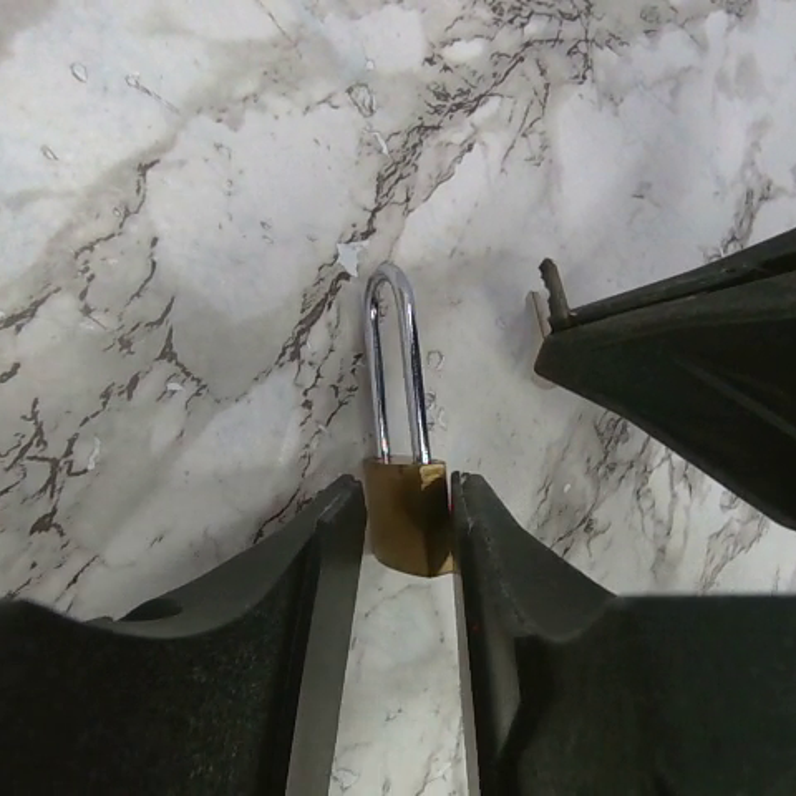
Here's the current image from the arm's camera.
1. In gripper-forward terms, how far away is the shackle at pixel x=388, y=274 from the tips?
5.9 centimeters
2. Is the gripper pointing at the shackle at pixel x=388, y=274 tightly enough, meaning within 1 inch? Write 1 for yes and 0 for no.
1
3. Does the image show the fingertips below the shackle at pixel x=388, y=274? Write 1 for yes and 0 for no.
1
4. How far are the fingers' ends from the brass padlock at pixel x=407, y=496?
0.2 centimeters
